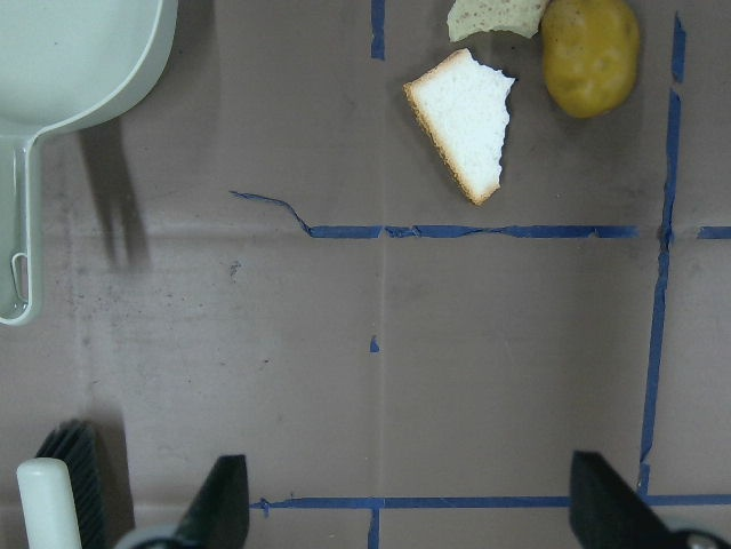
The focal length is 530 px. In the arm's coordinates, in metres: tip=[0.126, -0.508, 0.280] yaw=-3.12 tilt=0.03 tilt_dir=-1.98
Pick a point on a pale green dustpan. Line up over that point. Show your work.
Pale green dustpan: pixel (80, 60)
Where the gripper would land: (378, 315)
Offset right in the image ≈ -0.228 m
Offset up in the image ≈ 0.209 m
Image right, in the arm's axes = (cos(yaw), sin(yaw)) = (cos(-3.12), sin(-3.12)) = (-1.000, -0.022)
Image up, in the arm's axes = (-sin(yaw), cos(yaw)) = (0.022, -1.000)
Move = offset right × image right + offset up × image up = -0.228 × (-1.000, -0.022) + 0.209 × (0.022, -1.000) = (0.233, -0.204) m
Target = tip + move = (0.126, -0.508) + (0.233, -0.204) = (0.359, -0.712) m
Distance to move = √(0.233² + (-0.204)²) = 0.310 m
Already lined up (within 0.02 m)? 0.310 ≥ 0.02, so no
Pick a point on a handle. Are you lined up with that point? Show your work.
Handle: pixel (21, 275)
Where the gripper would land: (378, 315)
Offset right in the image ≈ -0.253 m
Offset up in the image ≈ 0.045 m
Image right, in the arm's axes = (cos(yaw), sin(yaw)) = (cos(-3.12), sin(-3.12)) = (-1.000, -0.022)
Image up, in the arm's axes = (-sin(yaw), cos(yaw)) = (0.022, -1.000)
Move = offset right × image right + offset up × image up = -0.253 × (-1.000, -0.022) + 0.045 × (0.022, -1.000) = (0.254, -0.039) m
Target = tip + move = (0.126, -0.508) + (0.254, -0.039) = (0.380, -0.547) m
Distance to move = √(0.254² + (-0.039)²) = 0.257 m
Lined up (within 0.02 m)? 0.257 ≥ 0.02, so no
